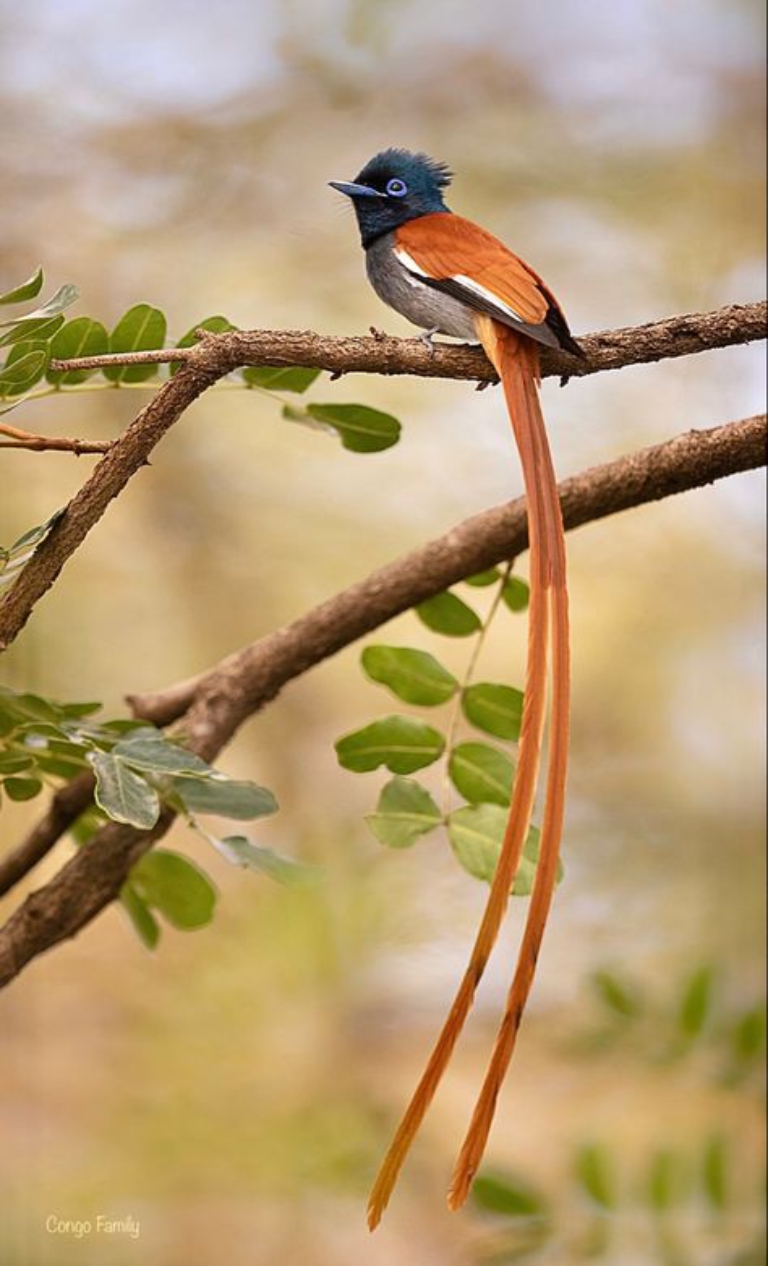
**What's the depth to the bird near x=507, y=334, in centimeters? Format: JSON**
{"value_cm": 61.5}

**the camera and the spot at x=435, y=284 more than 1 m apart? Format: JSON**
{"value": false}

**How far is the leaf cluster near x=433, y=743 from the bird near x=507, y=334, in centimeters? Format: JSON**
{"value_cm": 14.5}

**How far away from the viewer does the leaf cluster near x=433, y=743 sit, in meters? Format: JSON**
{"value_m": 0.687}

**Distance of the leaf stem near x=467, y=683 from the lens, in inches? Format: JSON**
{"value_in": 28.7}

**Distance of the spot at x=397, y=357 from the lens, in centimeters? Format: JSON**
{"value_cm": 57.7}

